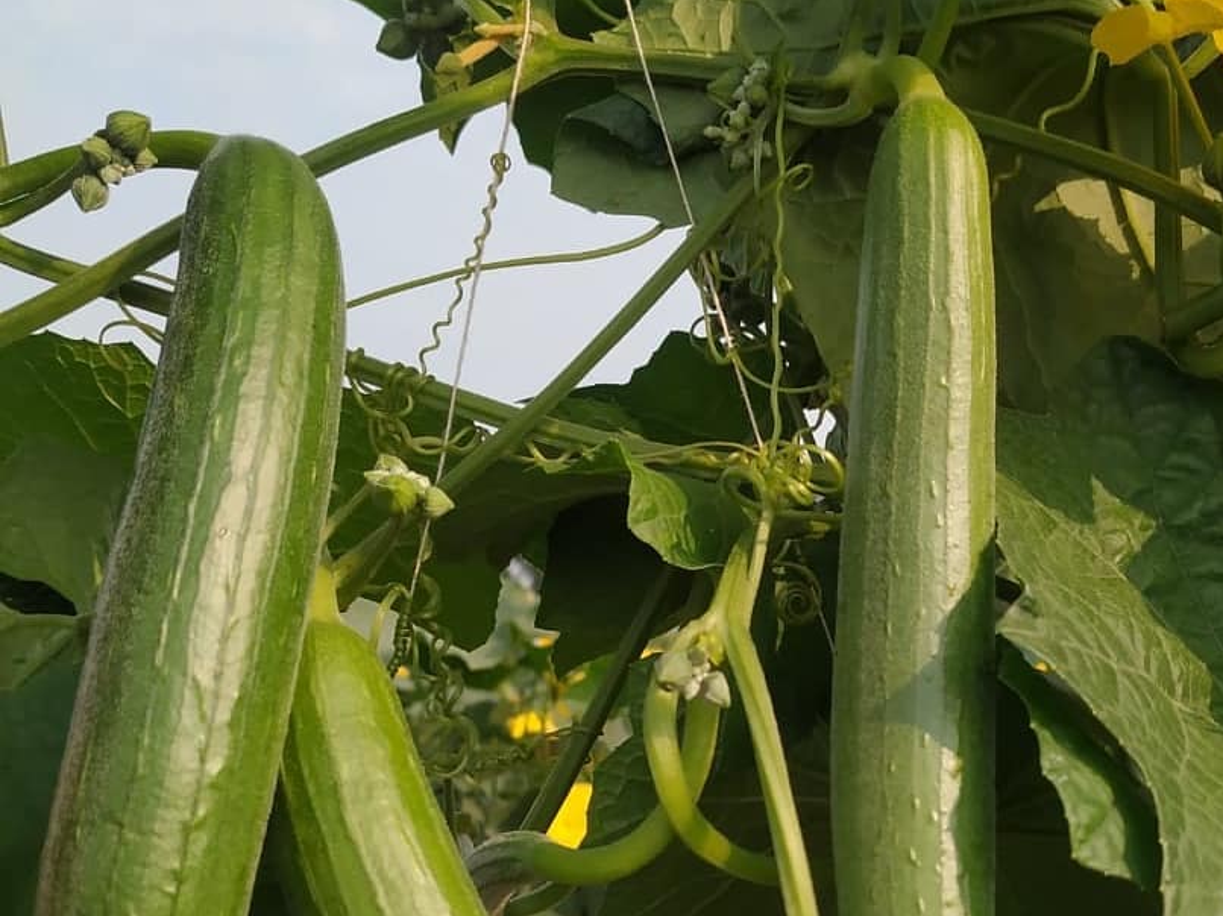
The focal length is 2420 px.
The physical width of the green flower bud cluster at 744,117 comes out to 13 mm.
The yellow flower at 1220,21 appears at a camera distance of 692 mm.
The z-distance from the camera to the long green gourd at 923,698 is 603 mm.
